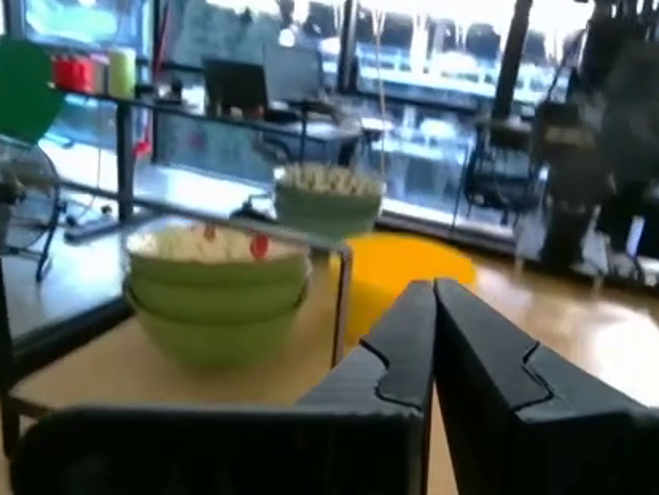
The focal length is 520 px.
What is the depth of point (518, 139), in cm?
124.9
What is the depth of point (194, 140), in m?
3.70
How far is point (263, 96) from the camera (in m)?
2.35
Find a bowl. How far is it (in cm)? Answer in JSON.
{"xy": [201, 346], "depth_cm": 30.2}
